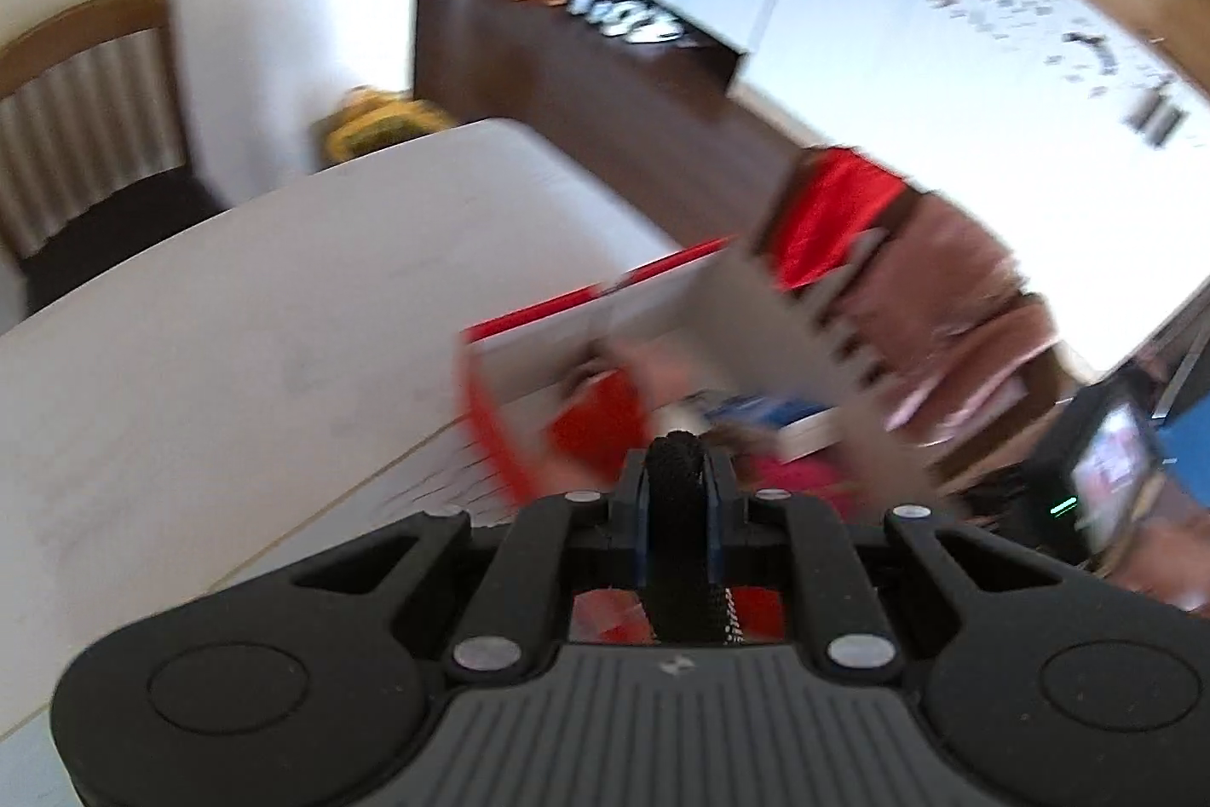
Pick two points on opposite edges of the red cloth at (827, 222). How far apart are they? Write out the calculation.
True size: about 8.9 cm
Endpoints: (798, 197), (851, 243)
Size in pixels = sqrt((851 - 798)^2 + (243 - 197)^2) = 70 px
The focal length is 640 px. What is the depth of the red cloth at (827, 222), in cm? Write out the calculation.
Distance from the camera = focal length * true size / size in pixels = 640 * 8.9 / 70 = 81.4 cm
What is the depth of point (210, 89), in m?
0.938
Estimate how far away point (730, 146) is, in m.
2.098
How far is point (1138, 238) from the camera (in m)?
1.542
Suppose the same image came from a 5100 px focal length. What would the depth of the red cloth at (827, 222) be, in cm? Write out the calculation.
Distance from the camera = focal length * true size / size in pixels = 5100 * 8.9 / 70 = 648.4 cm
